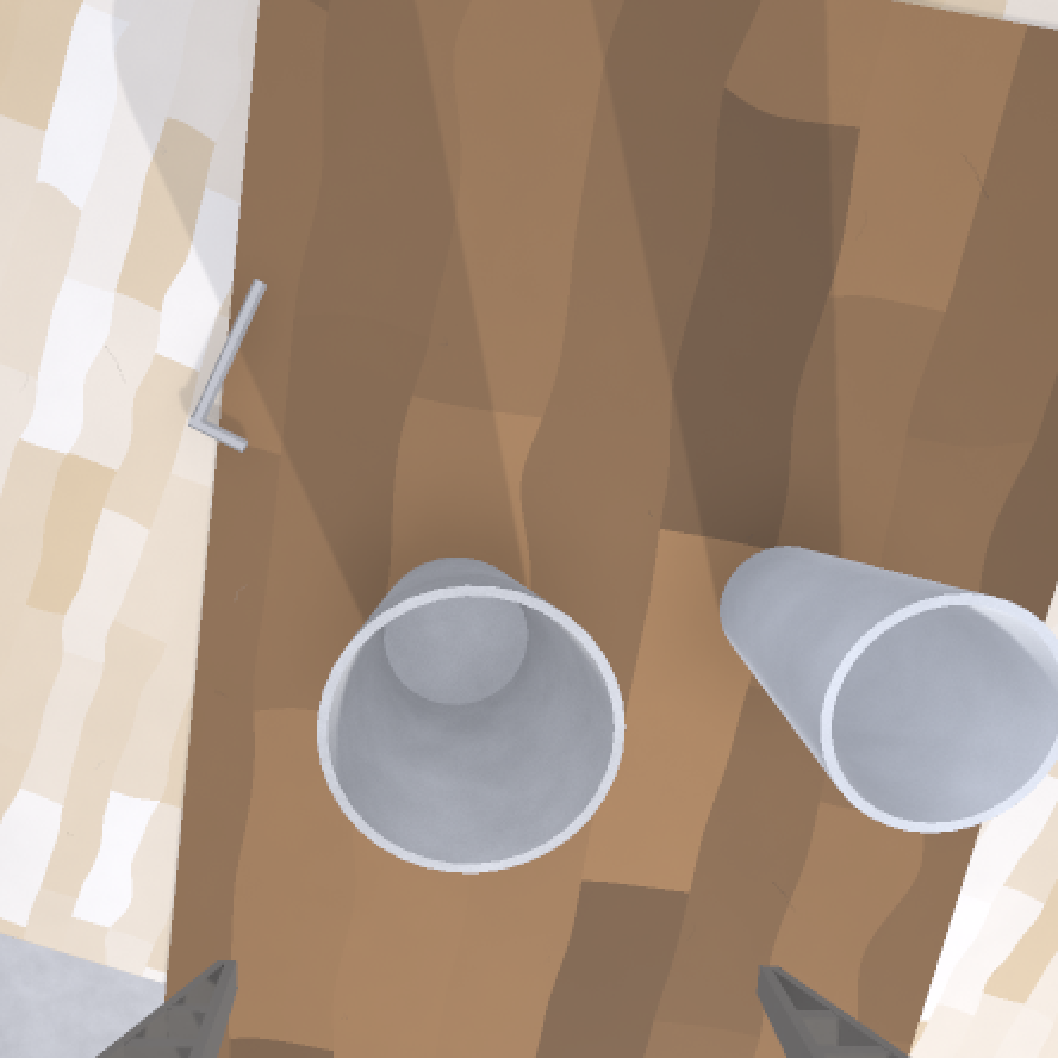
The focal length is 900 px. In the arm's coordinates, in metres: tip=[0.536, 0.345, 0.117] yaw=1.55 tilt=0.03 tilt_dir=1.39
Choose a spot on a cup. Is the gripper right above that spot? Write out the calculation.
Cup: at (470, 720)
Going straight down, the gripper lands at: (446, 607)
Error right in the picture ≈ 0.009 m
Error up in the picture ≈ -0.041 m
Picture right, in the arm's axes = (cos(yaw), sin(yaw)) = (cos(1.55), sin(1.55)) = (0.021, 1.000)
Picture up, in the arm's axes = (-sin(yaw), cos(yaw)) = (-1.000, 0.021)
Move = error right · picture right + error up · picture up = 0.009 · (0.021, 1.000) + (-0.041) · (-1.000, 0.021) = (0.041, 0.008) m
New position = tip + move = (0.536, 0.345) + (0.041, 0.008) = (0.577, 0.353) m
Distance to move = √(0.041² + 0.008²) = 0.042 m
Lined up (within 0.02 m)? 0.042 ≥ 0.02, so no
